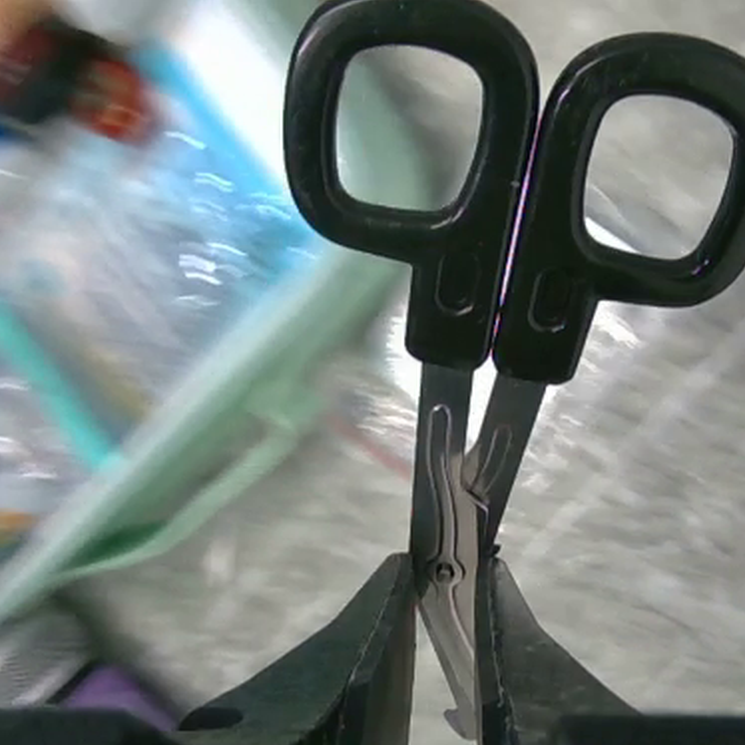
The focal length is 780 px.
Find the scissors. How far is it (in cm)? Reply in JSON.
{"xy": [508, 281], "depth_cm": 10.7}
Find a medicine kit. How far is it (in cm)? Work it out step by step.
Location: (84, 305)
Edge pixels: (110, 44), (110, 566)
Size in the image = 566 - 44 = 522 px
Real size: about 17.4 cm
Depth = focal length * real size / size in the image = 780 * 17.4 / 522 = 26.0 cm
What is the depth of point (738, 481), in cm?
28.6
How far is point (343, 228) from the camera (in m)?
0.103
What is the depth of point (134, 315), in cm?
28.2
